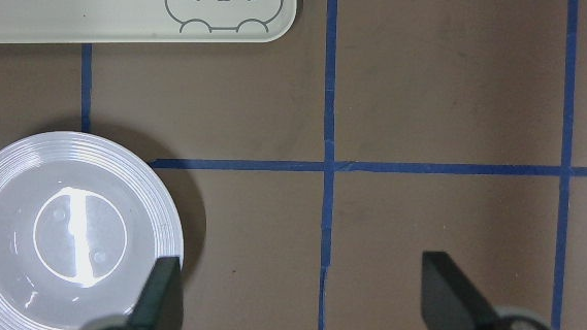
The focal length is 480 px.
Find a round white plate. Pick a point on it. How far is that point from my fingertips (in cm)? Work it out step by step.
Where the fingertips would meet: pixel (299, 271), depth ≈ 16.0 cm
Round white plate: pixel (66, 220), depth ≈ 47.9 cm
Ahead = object depth - fingertip depth = 47.9 - 16.0 = 31.9 cm
Right of the fingertips ≈ -20.9 cm
Down from the fingertips ≈ 6.4 cm
Total distance = √(ahead² + right² + down²) = √(31.9² + (-20.9)² + 6.4²) = 38.7 cm
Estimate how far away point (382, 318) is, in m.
0.487
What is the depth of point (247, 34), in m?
0.473
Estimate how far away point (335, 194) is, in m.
0.482
